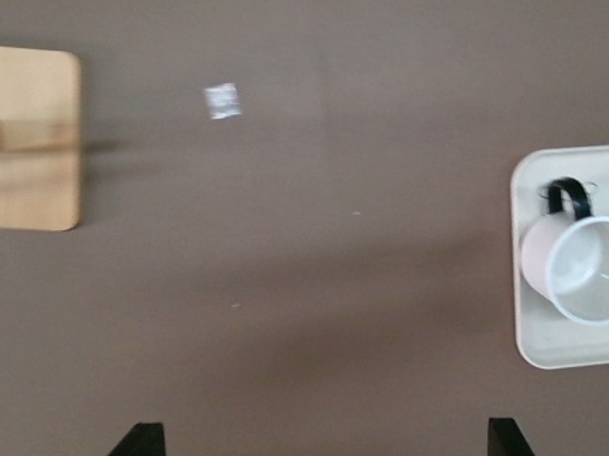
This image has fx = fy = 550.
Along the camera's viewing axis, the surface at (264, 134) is 52.0 centimetres out.
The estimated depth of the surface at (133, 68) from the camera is 51.7 centimetres.
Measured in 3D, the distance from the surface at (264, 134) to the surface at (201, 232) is 11.0 centimetres.
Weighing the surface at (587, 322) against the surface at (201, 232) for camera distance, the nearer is the surface at (587, 322).
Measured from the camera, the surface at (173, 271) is 53.9 centimetres away.
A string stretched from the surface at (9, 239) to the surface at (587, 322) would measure 53.5 centimetres.
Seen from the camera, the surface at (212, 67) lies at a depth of 51.4 centimetres.
